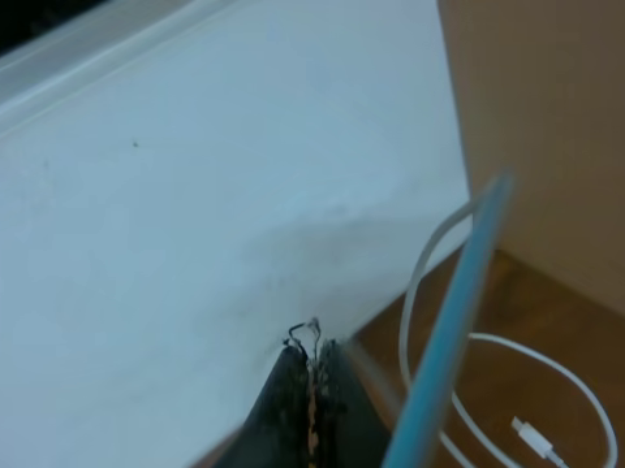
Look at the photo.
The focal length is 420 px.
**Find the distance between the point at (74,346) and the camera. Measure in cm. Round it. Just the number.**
31

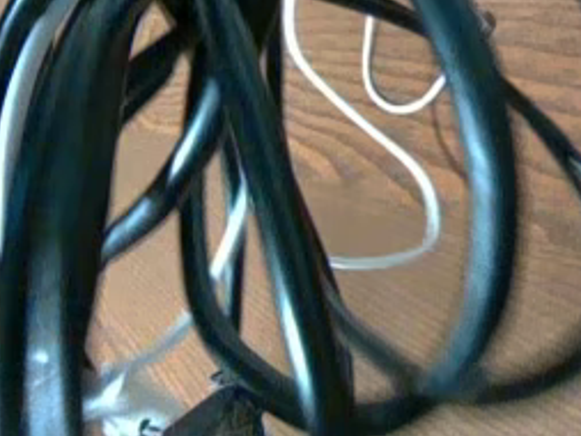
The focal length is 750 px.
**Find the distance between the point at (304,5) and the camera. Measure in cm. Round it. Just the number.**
52

